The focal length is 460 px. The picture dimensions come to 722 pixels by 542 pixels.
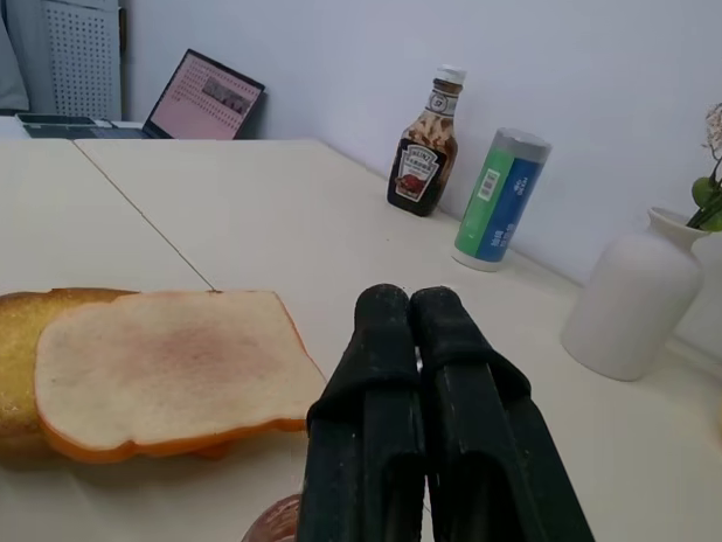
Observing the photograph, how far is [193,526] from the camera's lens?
0.21 metres

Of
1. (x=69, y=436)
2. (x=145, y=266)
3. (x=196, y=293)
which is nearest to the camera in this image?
(x=69, y=436)

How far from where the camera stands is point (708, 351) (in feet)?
1.60

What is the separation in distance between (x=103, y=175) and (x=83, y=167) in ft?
0.10

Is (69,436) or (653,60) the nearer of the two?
(69,436)

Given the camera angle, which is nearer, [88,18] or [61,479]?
[61,479]

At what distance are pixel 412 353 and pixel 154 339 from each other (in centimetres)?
20.8

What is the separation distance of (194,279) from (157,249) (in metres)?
0.06

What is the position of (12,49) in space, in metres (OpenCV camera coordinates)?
(-0.853, -0.542, 1.111)

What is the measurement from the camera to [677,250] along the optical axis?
36.1 cm

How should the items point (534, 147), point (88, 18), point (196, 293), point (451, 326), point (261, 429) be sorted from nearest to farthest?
point (451, 326) → point (261, 429) → point (196, 293) → point (534, 147) → point (88, 18)

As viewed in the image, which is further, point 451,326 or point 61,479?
point 61,479

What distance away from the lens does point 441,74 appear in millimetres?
570

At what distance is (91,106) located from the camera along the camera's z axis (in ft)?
4.41

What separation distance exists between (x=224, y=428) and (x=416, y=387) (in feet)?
0.57

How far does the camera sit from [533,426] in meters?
0.07

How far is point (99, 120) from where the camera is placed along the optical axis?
109.7 cm

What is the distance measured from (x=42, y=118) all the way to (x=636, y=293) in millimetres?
1201

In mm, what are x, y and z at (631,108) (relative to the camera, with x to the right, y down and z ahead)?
(296, -178, 499)

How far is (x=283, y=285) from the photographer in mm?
399

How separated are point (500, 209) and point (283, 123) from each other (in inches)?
22.35

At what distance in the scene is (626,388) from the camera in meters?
0.40

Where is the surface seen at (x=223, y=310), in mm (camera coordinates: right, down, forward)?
(-85, 24, 284)
